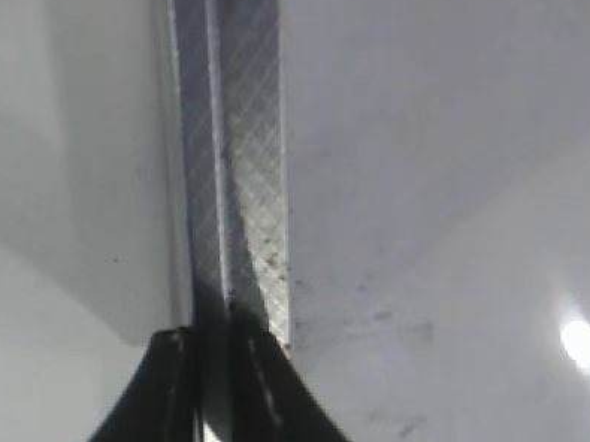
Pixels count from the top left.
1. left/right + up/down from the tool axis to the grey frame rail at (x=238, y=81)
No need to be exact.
Needs 0 centimetres to the right and 5 centimetres up to point at the grey frame rail at (x=238, y=81).
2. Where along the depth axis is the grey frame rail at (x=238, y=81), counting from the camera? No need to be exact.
Looks like 11 centimetres.
